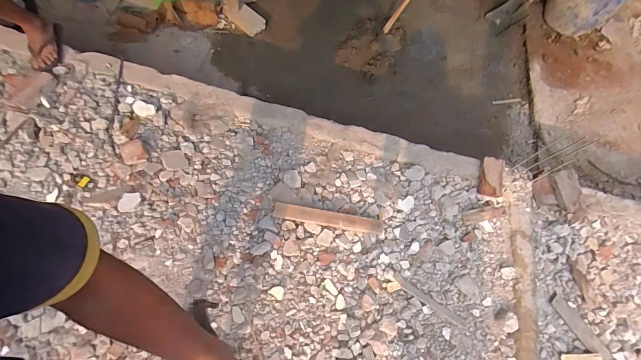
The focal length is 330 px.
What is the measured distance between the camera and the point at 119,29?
1.72 meters

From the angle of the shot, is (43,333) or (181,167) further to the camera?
(181,167)

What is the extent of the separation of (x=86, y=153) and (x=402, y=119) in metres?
1.61

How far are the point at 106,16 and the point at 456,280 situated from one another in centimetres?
207.0

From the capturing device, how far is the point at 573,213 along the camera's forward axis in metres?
1.42

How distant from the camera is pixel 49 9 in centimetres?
160.7

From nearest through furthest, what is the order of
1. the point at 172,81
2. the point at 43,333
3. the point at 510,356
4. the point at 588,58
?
the point at 43,333
the point at 510,356
the point at 172,81
the point at 588,58

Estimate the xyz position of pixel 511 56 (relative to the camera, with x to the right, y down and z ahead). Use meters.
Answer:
(1.275, -0.824, 2.214)

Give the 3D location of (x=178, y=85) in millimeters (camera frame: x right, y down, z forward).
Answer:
(-592, -396, 1389)

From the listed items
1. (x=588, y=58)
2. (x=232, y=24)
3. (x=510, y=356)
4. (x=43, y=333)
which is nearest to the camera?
(x=43, y=333)

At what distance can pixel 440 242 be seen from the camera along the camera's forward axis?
4.516 feet

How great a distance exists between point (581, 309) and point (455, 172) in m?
0.71

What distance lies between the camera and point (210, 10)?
1.79m

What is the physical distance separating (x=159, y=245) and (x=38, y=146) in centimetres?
54.8

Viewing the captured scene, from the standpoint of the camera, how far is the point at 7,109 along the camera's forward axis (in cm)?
116.6

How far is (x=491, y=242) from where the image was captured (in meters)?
1.39

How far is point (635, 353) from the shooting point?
1.25m

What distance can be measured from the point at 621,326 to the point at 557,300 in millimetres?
249

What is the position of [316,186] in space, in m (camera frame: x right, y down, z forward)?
(-0.016, 0.026, 1.386)

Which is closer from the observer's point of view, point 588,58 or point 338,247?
point 338,247

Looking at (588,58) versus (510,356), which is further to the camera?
(588,58)

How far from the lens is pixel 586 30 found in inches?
82.12

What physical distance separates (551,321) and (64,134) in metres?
1.95
